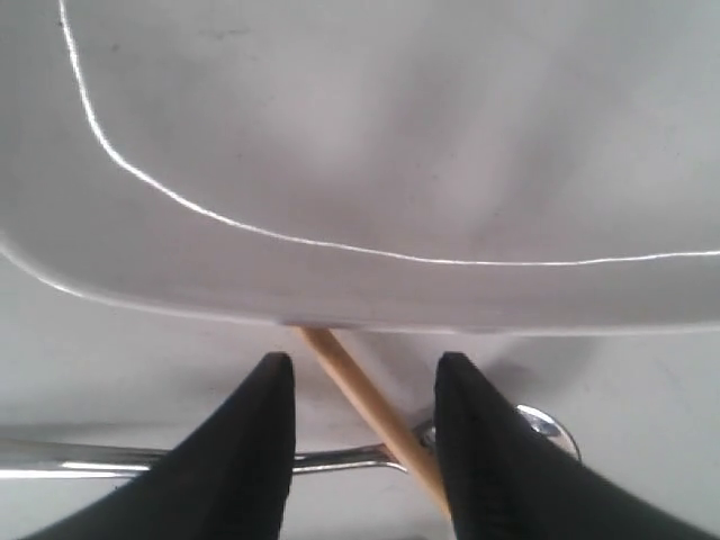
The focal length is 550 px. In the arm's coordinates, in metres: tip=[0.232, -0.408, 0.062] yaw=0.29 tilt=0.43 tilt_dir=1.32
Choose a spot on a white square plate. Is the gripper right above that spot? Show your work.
White square plate: at (394, 135)
Spot straight below the gripper: (341, 368)
Offset right in the picture ~ 0.014 m
Offset up in the picture ~ 0.062 m
Picture right, in the arm's axes = (cos(yaw), sin(yaw)) = (cos(0.29), sin(0.29)) = (0.958, 0.286)
Picture up, in the arm's axes = (-sin(yaw), cos(yaw)) = (-0.286, 0.958)
Move = offset right * picture right + offset up * picture up = 0.014 * (0.958, 0.286) + 0.062 * (-0.286, 0.958) = (-0.004, 0.063) m
Goal = tip + move = (0.232, -0.408) + (-0.004, 0.063) = (0.228, -0.345) m
Distance to move = sqrt((-0.004)**2 + 0.063**2) = 0.063 m
Lined up (within 0.02 m)? 0.063 >= 0.02, so no
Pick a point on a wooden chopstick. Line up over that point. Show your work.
Wooden chopstick: at (377, 414)
Spot straight below the gripper: (341, 368)
Offset right in the picture ~ 0.009 m
Offset up in the picture ~ -0.012 m
Picture right, in the arm's axes = (cos(yaw), sin(yaw)) = (cos(0.29), sin(0.29)) = (0.958, 0.286)
Picture up, in the arm's axes = (-sin(yaw), cos(yaw)) = (-0.286, 0.958)
Move = offset right * picture right + offset up * picture up = 0.009 * (0.958, 0.286) + (-0.012) * (-0.286, 0.958) = (0.012, -0.009) m
Goal = tip + move = (0.232, -0.408) + (0.012, -0.009) = (0.244, -0.417) m
Distance to move = sqrt(0.012**2 + (-0.009)**2) = 0.015 m
Lined up to begin with (within 0.02 m)? 0.015 < 0.02, so yes
